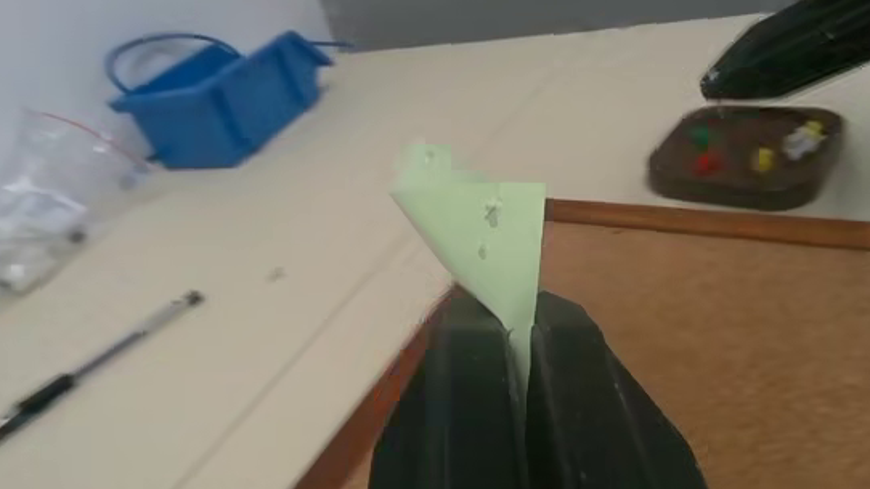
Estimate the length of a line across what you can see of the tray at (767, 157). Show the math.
Physical span ≈ 9.3 cm
Edges: (653, 152), (832, 161)
Apparent span = √((832 − 653)² + (161 − 152)²) = 179 px
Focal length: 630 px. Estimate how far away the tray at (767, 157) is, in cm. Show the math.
Depth = focal length × physical span / apparent span = 630 × 9.3 / 179 = 32.7 cm
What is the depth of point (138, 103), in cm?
59.7
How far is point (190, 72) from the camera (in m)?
0.693
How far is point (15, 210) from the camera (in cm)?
56.2
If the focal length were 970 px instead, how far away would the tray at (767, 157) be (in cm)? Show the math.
Depth = focal length × physical span / apparent span = 970 × 9.3 / 179 = 50.4 cm
